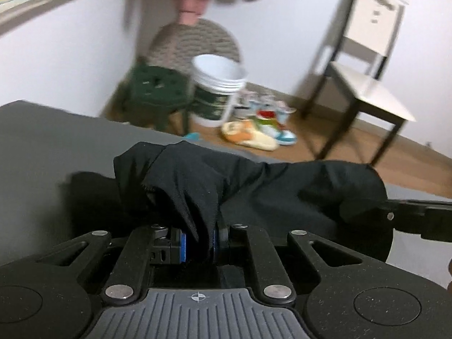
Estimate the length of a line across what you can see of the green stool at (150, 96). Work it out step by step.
Actual size ~ 21.3 cm
Edges: (128, 93), (189, 103)
Size in pixels = sqrt((189 - 128)**2 + (103 - 93)**2) = 62 px
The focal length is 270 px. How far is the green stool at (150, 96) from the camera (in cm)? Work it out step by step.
Distance = focal length * actual size / size in pixels = 270 * 21.3 / 62 = 92.8 cm
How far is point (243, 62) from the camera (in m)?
1.410
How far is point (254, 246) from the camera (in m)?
0.082
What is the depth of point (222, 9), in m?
1.210
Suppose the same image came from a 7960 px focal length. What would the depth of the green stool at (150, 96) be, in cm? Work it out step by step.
Distance = focal length * actual size / size in pixels = 7960 * 21.3 / 62 = 2734.6 cm
